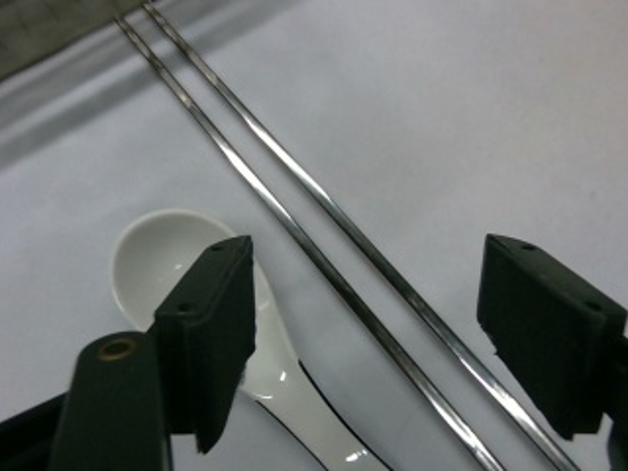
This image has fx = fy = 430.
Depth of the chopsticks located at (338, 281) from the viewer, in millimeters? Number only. 152
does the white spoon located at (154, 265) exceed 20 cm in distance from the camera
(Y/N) N
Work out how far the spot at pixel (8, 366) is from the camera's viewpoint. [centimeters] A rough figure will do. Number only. 14
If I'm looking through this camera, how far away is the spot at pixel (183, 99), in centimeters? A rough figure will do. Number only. 15
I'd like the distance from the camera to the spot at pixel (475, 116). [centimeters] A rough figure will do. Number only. 16
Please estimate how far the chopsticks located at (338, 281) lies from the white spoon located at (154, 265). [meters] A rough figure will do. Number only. 0.06
